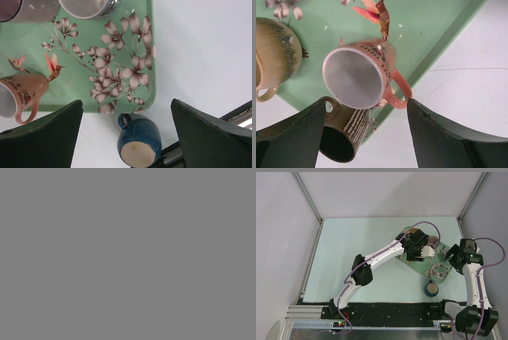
i need the depth for the tan mug seen at (275,49)
a) 0.22m
b) 0.45m
Answer: a
How far to the left or right of where the gripper is pointing is the tan mug seen at (275,49)?
a) right: 0.12m
b) left: 0.12m
Answer: b
